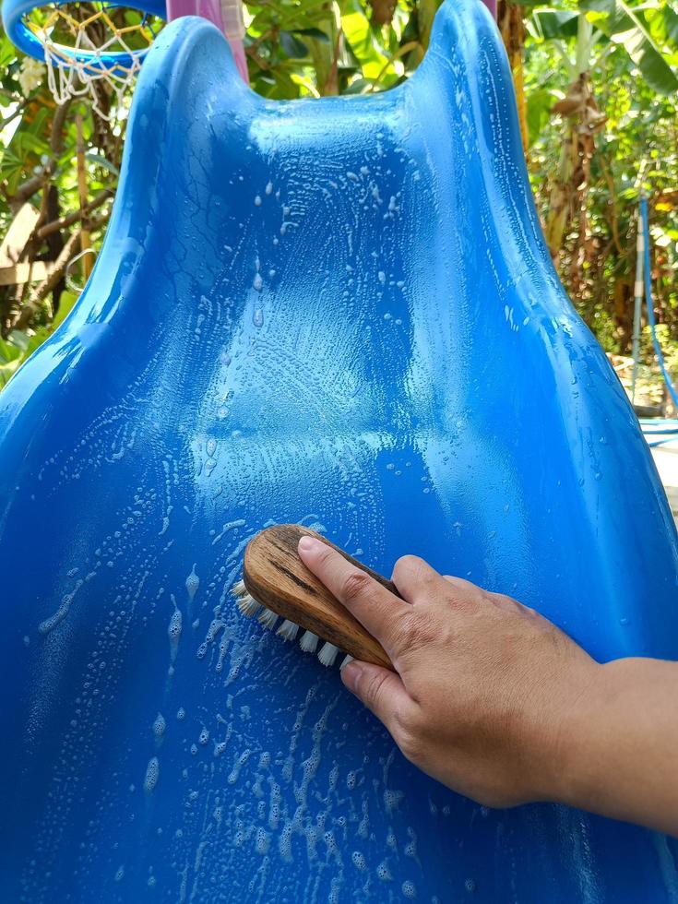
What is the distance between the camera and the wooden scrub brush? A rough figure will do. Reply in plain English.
551 mm from the camera.
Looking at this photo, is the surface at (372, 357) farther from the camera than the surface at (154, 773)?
Yep
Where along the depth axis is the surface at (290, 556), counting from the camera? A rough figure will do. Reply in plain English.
Maybe 575 mm.
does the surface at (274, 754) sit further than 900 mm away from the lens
Nope
